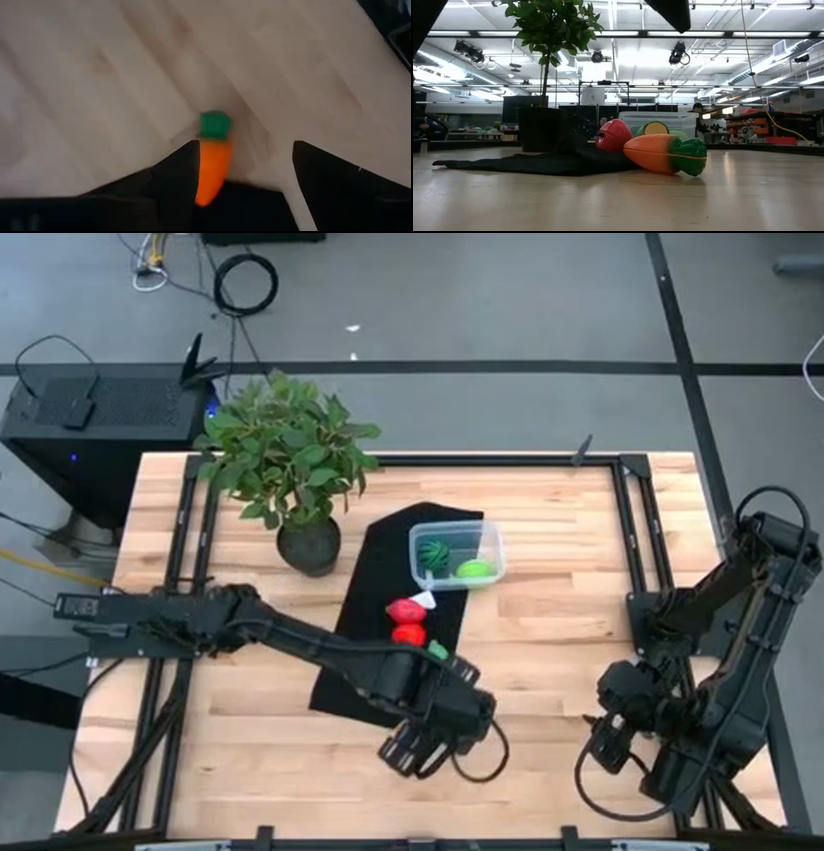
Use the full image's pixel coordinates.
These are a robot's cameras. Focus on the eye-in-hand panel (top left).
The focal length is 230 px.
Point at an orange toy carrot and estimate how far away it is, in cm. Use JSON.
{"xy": [211, 160], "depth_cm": 20.7}
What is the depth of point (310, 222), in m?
0.241
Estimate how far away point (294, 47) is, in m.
0.233
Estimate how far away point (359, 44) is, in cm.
22.9
